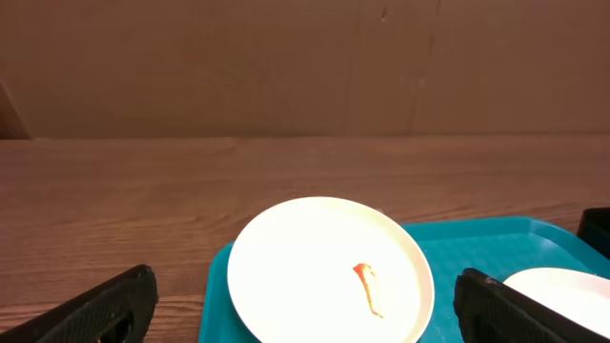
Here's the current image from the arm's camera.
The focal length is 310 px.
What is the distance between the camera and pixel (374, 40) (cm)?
53.1cm

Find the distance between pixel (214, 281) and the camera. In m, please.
0.288m

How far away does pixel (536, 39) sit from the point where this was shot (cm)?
56.9cm

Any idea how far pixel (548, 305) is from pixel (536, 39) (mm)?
511mm

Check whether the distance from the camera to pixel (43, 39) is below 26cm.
Nope

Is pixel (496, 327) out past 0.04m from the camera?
Yep

